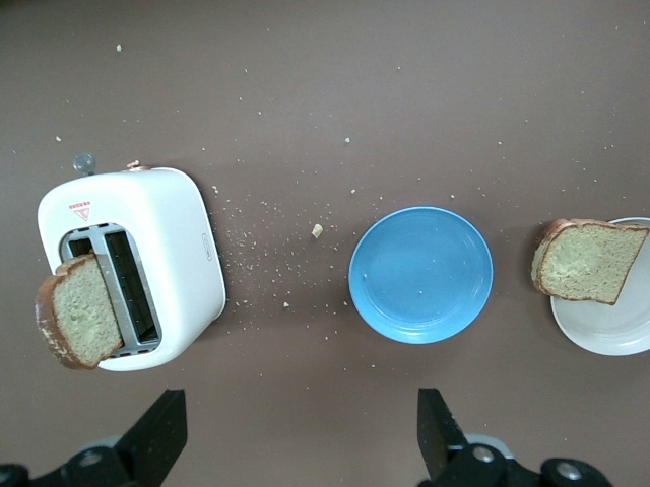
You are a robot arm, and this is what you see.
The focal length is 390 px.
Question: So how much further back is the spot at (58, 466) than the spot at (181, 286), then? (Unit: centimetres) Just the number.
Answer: 23.2

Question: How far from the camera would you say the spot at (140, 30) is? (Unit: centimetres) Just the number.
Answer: 51.5

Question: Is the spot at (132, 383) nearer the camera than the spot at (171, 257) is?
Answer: no

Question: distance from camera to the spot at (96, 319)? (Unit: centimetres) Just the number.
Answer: 40.9

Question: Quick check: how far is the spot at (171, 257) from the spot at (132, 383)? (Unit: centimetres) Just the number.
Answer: 32.3

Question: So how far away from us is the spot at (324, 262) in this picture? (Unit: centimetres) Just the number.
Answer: 56.9

